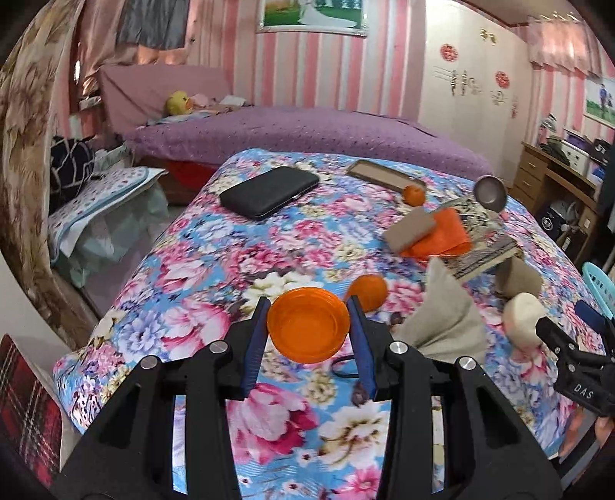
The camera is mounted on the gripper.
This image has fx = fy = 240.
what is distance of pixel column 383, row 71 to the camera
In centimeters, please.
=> About 217.2 cm.
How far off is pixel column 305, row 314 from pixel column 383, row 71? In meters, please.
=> About 3.079 m.
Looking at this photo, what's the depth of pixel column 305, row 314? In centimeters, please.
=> About 11.4 cm.
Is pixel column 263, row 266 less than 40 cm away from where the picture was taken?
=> Yep.
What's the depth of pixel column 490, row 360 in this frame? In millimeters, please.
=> About 137 mm.
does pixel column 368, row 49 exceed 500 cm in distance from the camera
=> Nope.
